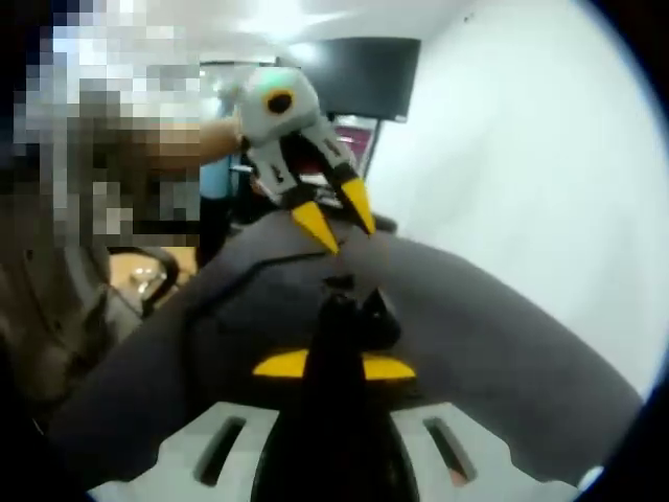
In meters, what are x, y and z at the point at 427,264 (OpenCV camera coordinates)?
(0.210, 0.025, 0.479)

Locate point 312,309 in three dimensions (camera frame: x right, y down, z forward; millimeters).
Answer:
(-20, 48, 185)

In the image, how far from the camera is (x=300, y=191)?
0.630ft

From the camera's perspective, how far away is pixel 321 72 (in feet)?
2.198

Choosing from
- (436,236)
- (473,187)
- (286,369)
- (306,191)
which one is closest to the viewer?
(286,369)

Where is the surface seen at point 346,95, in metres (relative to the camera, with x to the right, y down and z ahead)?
(0.040, -0.570, 0.654)

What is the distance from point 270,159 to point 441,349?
0.237 metres

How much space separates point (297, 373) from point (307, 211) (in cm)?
13.8

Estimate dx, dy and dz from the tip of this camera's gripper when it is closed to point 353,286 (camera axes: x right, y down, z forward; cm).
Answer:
(1.0, -1.7, 12.9)

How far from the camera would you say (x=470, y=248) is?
0.753 meters

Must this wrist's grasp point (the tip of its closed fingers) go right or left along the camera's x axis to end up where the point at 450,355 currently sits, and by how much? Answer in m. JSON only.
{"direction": "right", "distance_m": 0.087}

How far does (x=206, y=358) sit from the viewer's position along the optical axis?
0.100 meters

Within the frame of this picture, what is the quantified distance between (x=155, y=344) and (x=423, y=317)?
0.240 meters

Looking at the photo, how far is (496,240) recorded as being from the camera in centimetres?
61.9

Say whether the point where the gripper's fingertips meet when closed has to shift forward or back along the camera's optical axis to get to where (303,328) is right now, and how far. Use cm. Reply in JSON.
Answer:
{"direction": "forward", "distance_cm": 2.8}

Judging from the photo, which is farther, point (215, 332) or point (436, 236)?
point (436, 236)

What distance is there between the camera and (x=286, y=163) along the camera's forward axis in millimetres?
200

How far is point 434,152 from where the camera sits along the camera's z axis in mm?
1085

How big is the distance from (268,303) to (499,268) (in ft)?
2.391

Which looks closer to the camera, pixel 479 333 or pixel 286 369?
pixel 286 369

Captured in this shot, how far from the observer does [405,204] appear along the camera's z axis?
1.410 meters

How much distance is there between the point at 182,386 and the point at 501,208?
0.864 meters

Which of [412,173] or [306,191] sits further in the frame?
[412,173]

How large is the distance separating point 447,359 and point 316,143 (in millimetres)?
230

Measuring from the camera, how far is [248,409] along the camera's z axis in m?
0.055

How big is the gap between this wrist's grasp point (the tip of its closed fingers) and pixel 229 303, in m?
0.100

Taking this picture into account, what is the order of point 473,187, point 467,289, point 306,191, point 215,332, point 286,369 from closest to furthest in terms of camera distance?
point 286,369 < point 215,332 < point 306,191 < point 467,289 < point 473,187
